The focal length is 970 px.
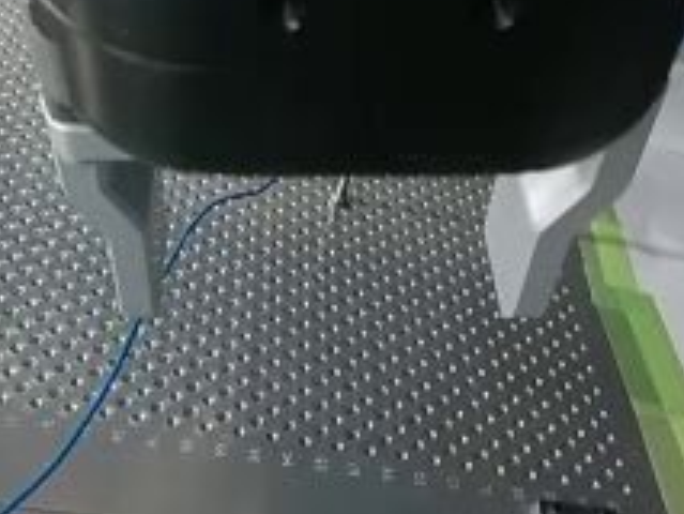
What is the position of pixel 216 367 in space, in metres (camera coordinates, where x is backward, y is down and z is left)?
(-0.607, 0.070, 0.078)

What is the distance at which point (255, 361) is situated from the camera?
2.035ft

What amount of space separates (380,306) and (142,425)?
0.203 meters

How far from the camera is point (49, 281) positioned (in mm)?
629

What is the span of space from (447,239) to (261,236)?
0.496 ft

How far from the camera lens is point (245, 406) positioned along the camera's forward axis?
591mm

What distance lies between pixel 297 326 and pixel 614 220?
1.090ft

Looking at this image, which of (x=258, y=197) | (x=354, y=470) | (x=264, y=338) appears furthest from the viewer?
(x=258, y=197)

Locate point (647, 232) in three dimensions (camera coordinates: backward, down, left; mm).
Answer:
(-849, -20, -255)

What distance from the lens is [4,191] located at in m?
0.685

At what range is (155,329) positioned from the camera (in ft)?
2.033

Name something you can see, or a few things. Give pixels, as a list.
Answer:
- blue cable (94, 403)

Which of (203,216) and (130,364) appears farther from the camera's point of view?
(203,216)

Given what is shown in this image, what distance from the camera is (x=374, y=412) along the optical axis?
0.613 metres

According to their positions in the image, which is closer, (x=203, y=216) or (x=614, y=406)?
(x=614, y=406)

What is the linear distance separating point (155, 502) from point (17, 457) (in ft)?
0.261

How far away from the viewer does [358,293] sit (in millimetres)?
694

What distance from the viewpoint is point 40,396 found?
0.556 meters
